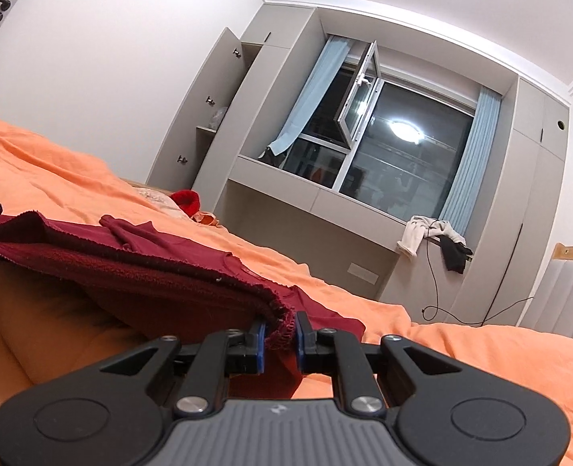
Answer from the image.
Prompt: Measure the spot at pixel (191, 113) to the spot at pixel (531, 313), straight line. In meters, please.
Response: 2.717 meters or so.

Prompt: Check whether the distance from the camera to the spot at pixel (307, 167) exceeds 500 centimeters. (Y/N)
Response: N

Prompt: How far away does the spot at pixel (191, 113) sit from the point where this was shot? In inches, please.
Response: The camera is 89.1 inches from the spot at pixel (191, 113).

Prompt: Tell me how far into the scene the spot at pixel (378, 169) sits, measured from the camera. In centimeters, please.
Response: Looks like 271.3 centimeters.

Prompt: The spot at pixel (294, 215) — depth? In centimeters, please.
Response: Roughly 259.3 centimeters.

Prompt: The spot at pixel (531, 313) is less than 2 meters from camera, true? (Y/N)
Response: Y

